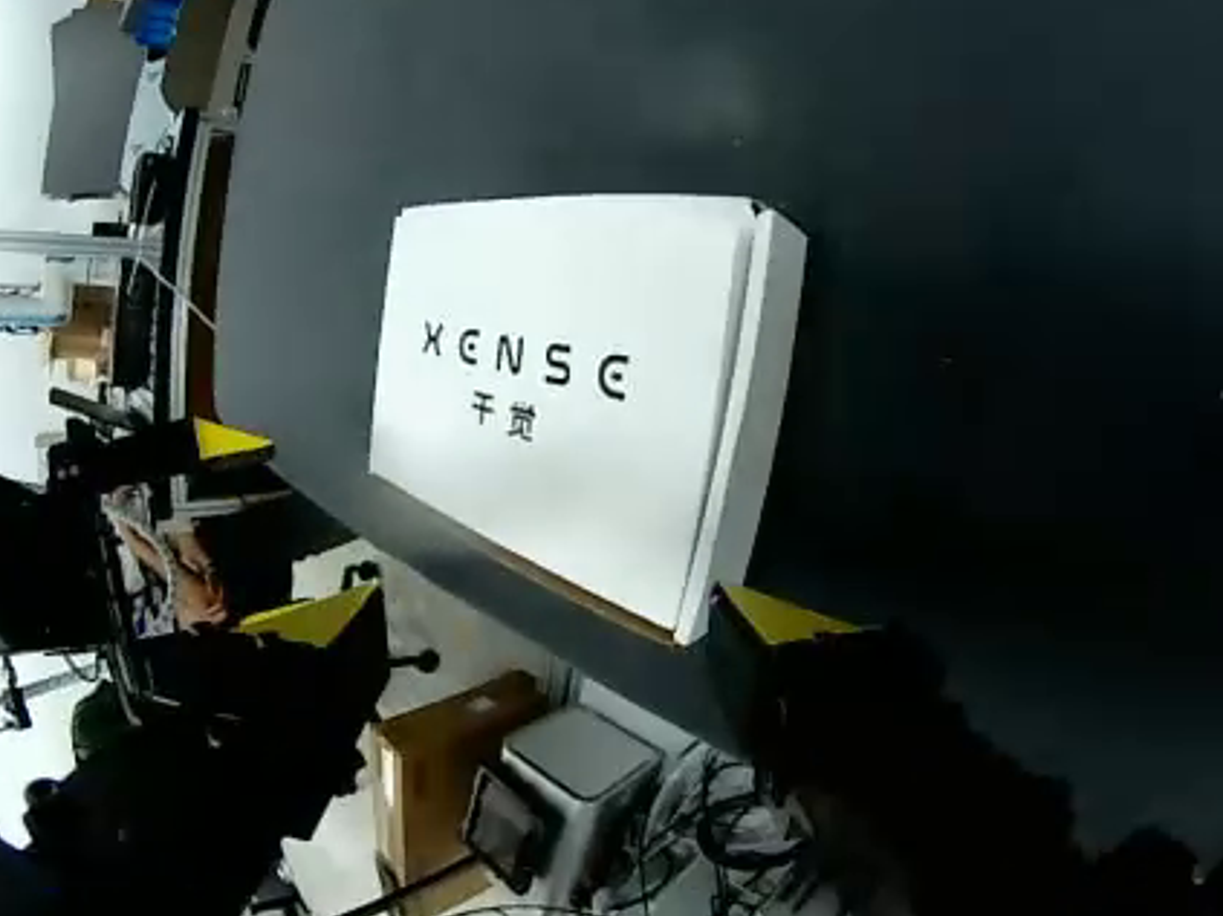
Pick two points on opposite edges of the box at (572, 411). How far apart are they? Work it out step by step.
True size ~ 13.5 cm
Edge pixels: (547, 577), (605, 195)
Apparent size = sqrt((605 - 547)**2 + (577 - 195)**2) = 386 px
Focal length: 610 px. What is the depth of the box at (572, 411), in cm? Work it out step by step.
Distance = focal length * true size / apparent size = 610 * 13.5 / 386 = 21.3 cm
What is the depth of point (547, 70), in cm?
27.8
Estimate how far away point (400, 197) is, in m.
0.368
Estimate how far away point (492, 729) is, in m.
1.134
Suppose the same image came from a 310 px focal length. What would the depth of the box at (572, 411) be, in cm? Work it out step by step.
Distance = focal length * true size / apparent size = 310 * 13.5 / 386 = 10.8 cm
